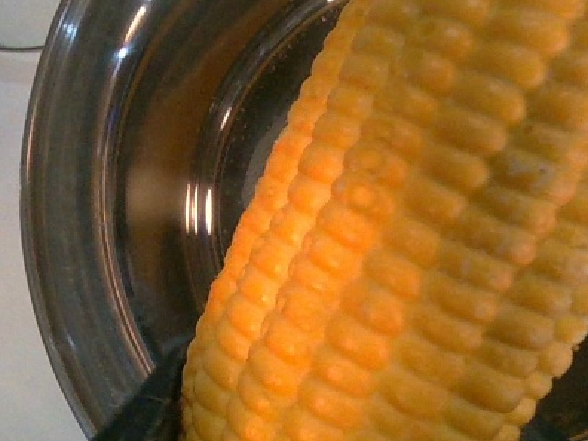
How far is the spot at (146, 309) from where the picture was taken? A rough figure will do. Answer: That's 7 inches.
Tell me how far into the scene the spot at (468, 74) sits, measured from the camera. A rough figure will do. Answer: The depth is 3 inches.
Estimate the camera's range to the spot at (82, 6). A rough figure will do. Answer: About 7 inches from the camera.
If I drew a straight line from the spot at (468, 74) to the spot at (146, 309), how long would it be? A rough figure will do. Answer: The distance is about 5 inches.
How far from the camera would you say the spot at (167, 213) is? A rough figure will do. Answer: Roughly 9 inches from the viewpoint.
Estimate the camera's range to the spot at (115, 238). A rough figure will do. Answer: 7 inches, roughly.
